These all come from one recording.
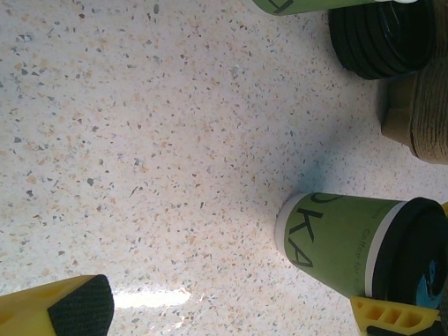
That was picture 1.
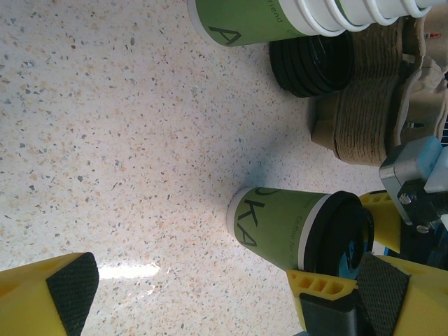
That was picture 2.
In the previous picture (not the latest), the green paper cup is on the right.
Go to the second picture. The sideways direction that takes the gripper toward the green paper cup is right.
